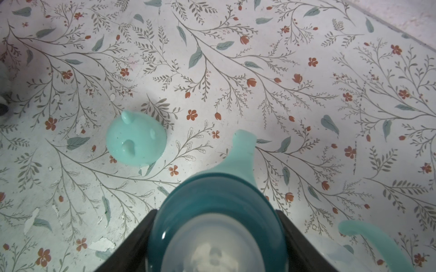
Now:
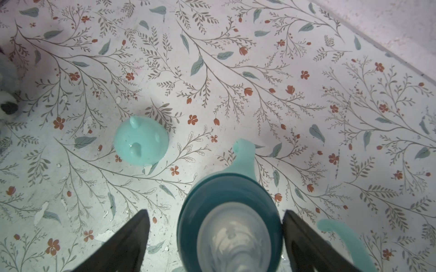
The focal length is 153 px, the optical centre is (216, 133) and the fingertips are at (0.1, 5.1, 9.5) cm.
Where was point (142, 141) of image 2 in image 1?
[136, 138]
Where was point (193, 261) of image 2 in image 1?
out of view
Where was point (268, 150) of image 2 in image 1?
[275, 145]
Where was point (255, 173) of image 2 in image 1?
[259, 171]
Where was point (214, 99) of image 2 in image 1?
[215, 92]
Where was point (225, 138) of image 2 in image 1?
[227, 134]
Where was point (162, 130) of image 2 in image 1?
[159, 127]
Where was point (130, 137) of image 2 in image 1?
[122, 133]
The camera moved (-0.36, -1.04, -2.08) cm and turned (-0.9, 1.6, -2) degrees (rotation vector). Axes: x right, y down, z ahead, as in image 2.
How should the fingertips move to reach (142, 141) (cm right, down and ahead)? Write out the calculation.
In image 1: (136, 138)
Lens distortion: small
Corrected for the turn = (136, 138) rotated by (0.9, -1.6, 2) degrees = (130, 133)
Shift in x = 130 - 142 = -12 px
Pixels from centre = 130 - 216 = -86 px
Depth = (focal length * move right - pixels from centre * move ahead) / shift = (153 * (-0.36) - (-86) * (-2.08)) / (-12) = (-55.08 - 178.88) / (-12) = -233.96 / (-12) = 19.5 cm
Right of the camera = (x - centre x) * depth / focal length = (142 - 216) * 19.5 / 153 = -9.4 cm
Down from the camera = (y - centre y) * depth / focal length = (141 - 133) * 19.5 / 153 = 1.0 cm
Offset = (right, down, depth) - fingertips = (-9.4, 1.0, 19.5) - (0.1, 5.1, 9.5) = (-9.5, -4.1, 10.0) cm
Between the fingers? no
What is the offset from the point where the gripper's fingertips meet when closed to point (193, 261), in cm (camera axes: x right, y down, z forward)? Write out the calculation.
In image 1: out of view, so can't triangulate
Depth ~ 8.7 cm
Right of the camera ~ -1.3 cm
Down from the camera ~ 6.9 cm
Offset = (right, down, depth) - fingertips = (-1.3, 6.9, 8.7) - (0.1, 5.1, 9.5) = (-1.4, 1.8, -0.8) cm
Between the fingers? maybe
